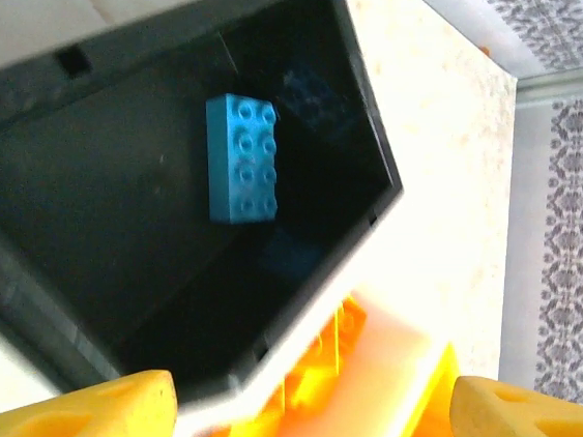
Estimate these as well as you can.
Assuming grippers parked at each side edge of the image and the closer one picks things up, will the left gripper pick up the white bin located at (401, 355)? no
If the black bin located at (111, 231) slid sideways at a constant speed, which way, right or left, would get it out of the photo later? right
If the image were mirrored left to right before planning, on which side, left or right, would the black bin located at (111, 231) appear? right
